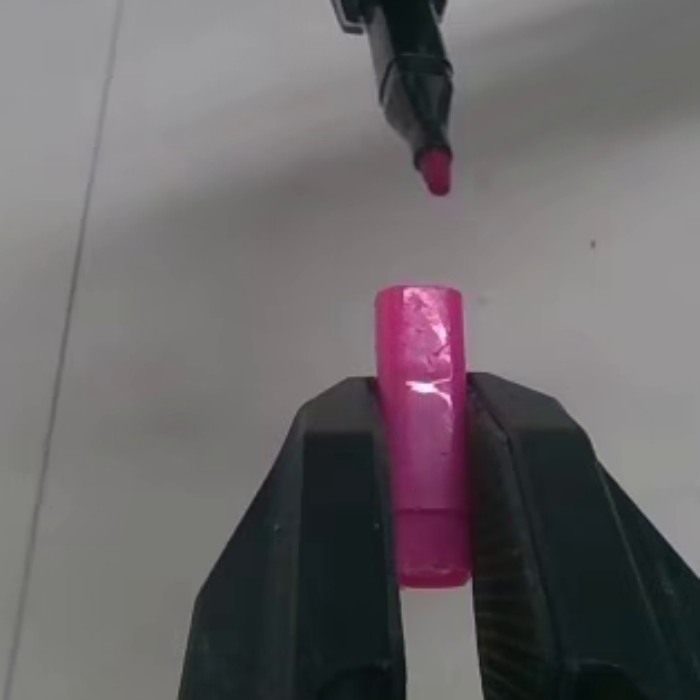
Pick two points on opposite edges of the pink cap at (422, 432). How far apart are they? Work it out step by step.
Real size ≈ 3.3 cm
Opposite edges: (419, 285), (426, 586)
Apparent size = √((426 - 419)² + (586 - 285)²) = 301 px
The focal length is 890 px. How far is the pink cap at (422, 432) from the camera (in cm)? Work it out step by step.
Distance from the camera = focal length · real size / apparent size = 890 · 3.3 / 301 = 9.8 cm
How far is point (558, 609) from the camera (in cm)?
6.3
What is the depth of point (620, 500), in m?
0.075
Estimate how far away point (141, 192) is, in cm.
35.6
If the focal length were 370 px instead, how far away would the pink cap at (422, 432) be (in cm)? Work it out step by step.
Distance from the camera = focal length · real size / apparent size = 370 · 3.3 / 301 = 4.1 cm
